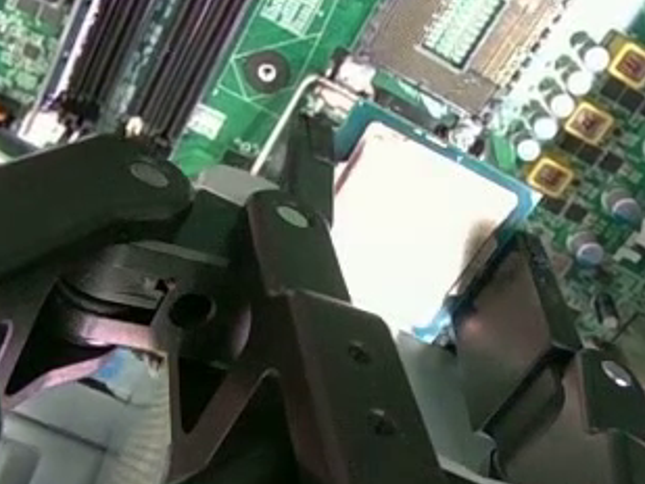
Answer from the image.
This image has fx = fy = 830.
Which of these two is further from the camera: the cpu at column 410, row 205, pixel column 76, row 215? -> The cpu at column 410, row 205 is further away.
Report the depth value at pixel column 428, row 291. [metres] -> Estimated at 0.155 metres.
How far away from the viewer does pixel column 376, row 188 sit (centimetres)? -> 14.5 centimetres.
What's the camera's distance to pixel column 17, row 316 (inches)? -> Estimated at 3.5 inches.
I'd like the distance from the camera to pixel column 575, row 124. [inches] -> Looks like 8.7 inches.
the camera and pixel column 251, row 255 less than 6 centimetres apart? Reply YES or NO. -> NO
